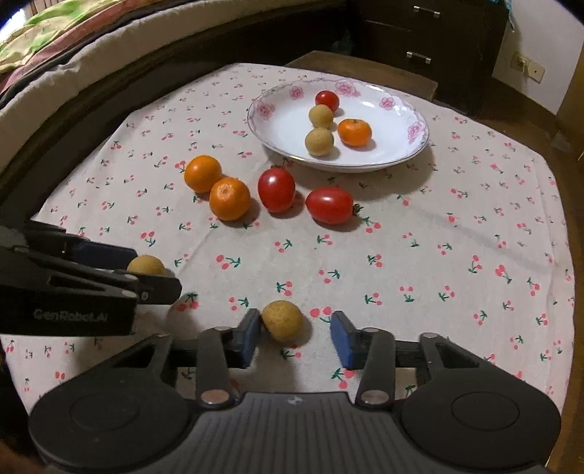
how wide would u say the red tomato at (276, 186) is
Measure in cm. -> Approx. 2.9 cm.
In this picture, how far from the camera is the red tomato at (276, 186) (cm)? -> Approx. 20.6 cm.
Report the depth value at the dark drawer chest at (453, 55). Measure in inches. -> Approx. 25.5 in.
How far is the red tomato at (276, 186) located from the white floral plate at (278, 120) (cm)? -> Approx. 12.0 cm.
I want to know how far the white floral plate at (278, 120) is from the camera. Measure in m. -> Approx. 0.278 m.
